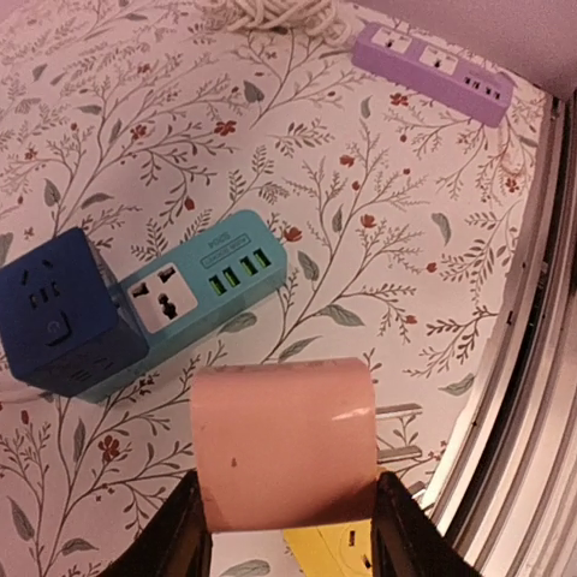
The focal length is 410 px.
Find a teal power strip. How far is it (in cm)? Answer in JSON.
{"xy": [225, 269], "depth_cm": 24.2}
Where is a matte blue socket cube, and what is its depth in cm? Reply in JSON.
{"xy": [70, 333], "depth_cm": 16.1}
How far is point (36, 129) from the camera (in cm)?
32.0
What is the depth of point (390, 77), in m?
0.354
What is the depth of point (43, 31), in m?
0.387
